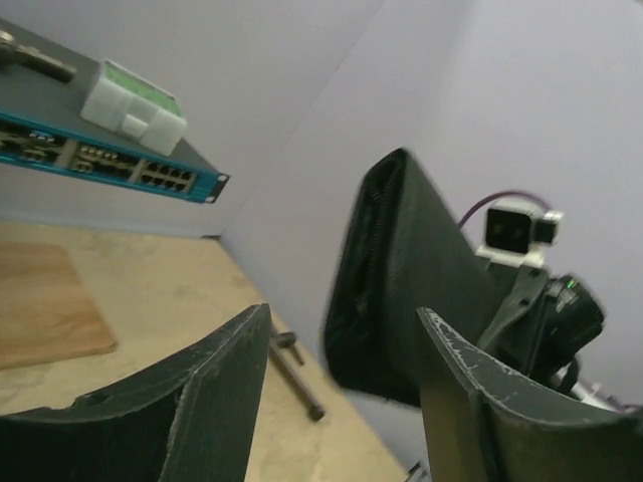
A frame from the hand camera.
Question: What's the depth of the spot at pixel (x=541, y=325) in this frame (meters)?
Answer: 0.322 m

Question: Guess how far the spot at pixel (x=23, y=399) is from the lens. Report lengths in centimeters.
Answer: 52.1 cm

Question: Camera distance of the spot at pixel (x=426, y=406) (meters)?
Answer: 0.116 m

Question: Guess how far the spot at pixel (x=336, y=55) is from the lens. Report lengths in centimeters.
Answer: 97.7 cm

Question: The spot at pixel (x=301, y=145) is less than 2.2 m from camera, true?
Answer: yes

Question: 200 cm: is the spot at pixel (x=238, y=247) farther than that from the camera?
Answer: no

